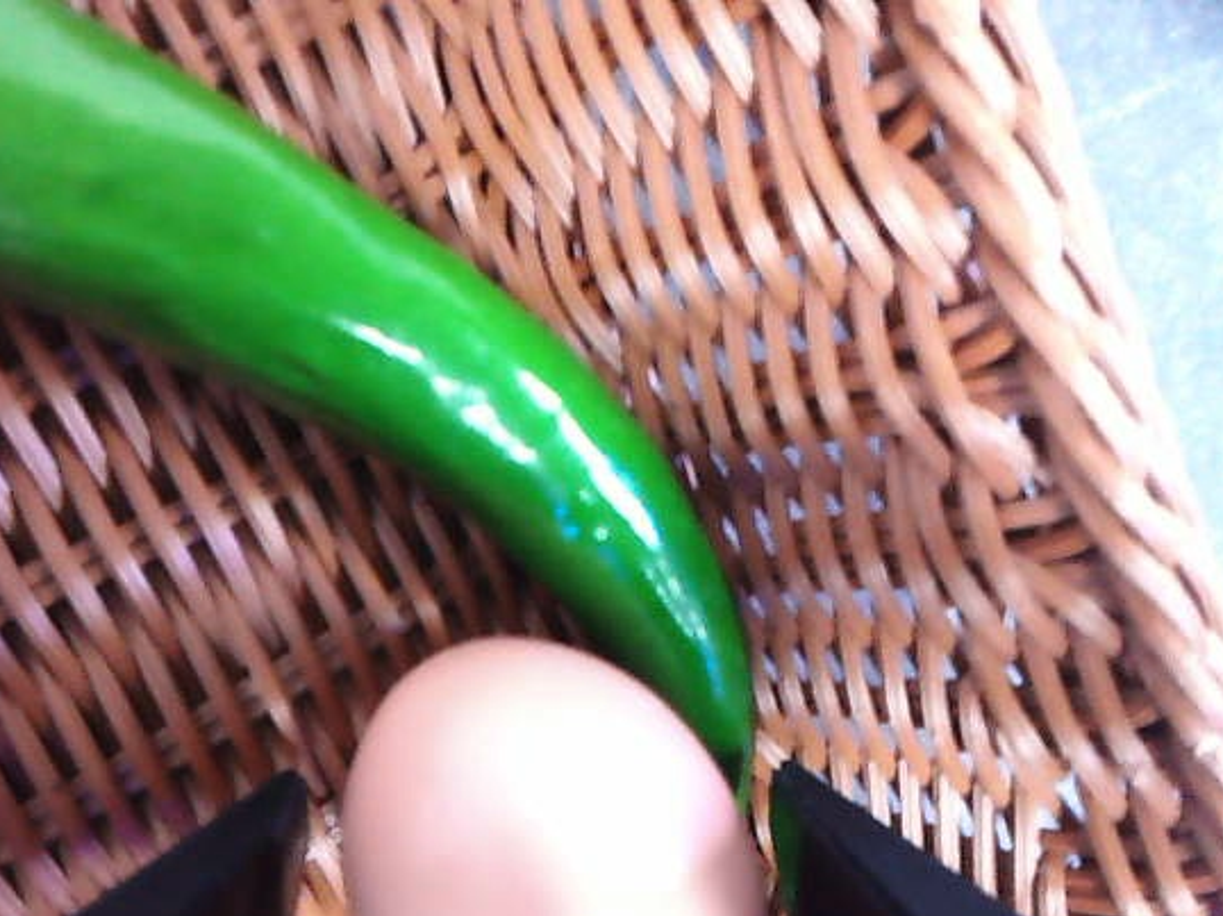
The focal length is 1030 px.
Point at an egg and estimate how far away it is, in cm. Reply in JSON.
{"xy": [553, 869], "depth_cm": 9.7}
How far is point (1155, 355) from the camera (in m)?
0.17
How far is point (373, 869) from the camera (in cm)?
10.3
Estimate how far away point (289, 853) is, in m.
0.10
